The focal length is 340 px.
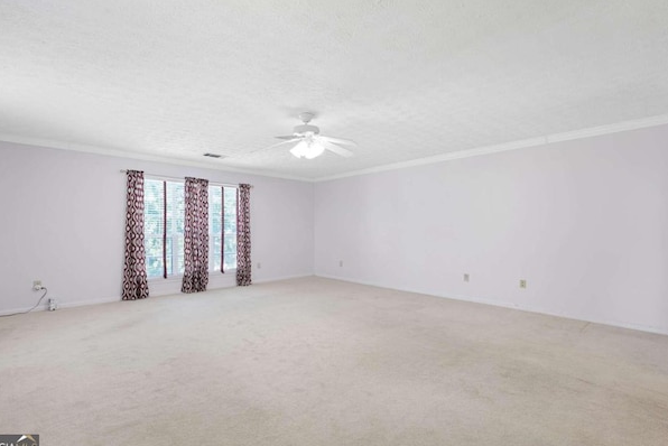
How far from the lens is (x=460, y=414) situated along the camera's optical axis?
2328 mm

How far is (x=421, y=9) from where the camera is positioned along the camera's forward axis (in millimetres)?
2000

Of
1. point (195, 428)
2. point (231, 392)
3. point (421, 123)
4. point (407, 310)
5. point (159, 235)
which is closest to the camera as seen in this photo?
point (195, 428)

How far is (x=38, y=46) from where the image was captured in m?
2.36

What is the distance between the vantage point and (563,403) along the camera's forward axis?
8.10 ft

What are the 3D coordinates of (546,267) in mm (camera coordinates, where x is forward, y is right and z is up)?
(4979, 3055, -636)

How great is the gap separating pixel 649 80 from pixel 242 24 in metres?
3.50

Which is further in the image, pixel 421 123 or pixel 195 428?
pixel 421 123

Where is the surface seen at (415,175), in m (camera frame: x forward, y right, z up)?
(6.63, 1.57, 0.93)

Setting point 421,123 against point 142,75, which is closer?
point 142,75

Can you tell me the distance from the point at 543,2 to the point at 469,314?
402cm

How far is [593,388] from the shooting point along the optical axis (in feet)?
8.91

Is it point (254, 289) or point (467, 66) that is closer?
point (467, 66)

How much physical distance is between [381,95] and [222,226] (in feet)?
16.1

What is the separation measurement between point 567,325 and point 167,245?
6.45 meters

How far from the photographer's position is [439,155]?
20.1ft

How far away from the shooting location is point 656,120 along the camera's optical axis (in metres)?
4.13

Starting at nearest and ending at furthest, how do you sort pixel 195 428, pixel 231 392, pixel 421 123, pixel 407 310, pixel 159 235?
pixel 195 428 → pixel 231 392 → pixel 421 123 → pixel 407 310 → pixel 159 235

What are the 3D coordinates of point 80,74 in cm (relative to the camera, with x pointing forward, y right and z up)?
(280, -215, 125)

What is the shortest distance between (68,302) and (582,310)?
7515 millimetres

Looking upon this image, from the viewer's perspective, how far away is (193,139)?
4905mm

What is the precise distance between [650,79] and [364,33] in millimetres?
2698

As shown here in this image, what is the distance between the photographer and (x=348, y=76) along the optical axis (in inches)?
113
